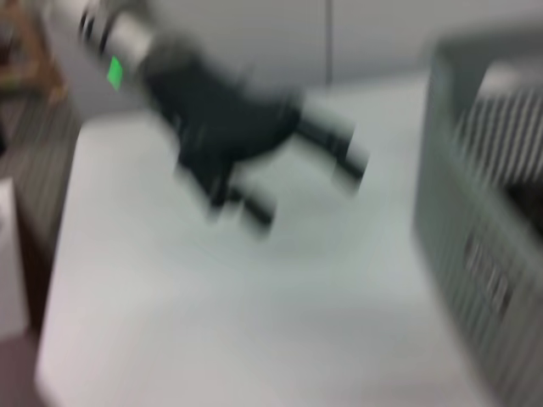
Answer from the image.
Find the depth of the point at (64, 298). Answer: 46.1 cm
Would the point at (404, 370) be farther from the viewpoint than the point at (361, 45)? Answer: no
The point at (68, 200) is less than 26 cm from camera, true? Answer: no
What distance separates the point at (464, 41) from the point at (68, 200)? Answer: 42.2 cm
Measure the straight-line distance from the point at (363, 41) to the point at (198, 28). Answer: 23.7 cm
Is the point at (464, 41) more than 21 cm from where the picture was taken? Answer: yes
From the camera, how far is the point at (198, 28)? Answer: 71.8 cm
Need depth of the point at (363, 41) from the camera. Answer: 75.4 cm
